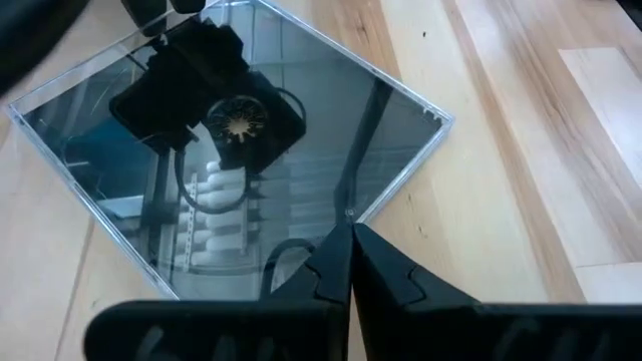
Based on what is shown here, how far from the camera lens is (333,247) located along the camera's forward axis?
0.086m

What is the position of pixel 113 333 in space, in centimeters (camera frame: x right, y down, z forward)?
(-2.3, 1.6, 3.5)

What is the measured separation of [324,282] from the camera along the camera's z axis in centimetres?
6.6

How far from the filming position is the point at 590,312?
0.035 meters

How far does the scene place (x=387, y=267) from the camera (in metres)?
0.073

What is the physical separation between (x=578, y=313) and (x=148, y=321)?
47mm

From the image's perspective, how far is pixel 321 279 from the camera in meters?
0.067

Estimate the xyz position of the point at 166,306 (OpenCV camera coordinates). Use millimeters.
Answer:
(-18, 14, 36)

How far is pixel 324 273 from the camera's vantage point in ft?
0.230

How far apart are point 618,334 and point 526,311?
1.1cm

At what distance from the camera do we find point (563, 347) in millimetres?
36

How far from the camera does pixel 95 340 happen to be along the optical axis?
1.38 inches

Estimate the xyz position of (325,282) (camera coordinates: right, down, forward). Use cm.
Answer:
(0.0, 2.0, 6.6)

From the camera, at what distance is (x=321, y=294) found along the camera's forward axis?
0.061m
